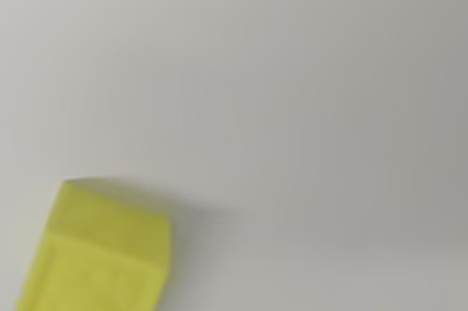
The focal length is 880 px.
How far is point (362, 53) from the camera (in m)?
0.40
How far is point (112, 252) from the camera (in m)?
0.36
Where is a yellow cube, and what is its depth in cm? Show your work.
Position in the image: (96, 280)
Opposite edges: (35, 259), (156, 304)
Size in the image = sqrt((156 - 35)^2 + (304 - 259)^2) = 129 px
Real size ≈ 5.3 cm
Distance = focal length * real size / size in the image = 880 * 5.3 / 129 = 36.2 cm
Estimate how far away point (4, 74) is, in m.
0.40
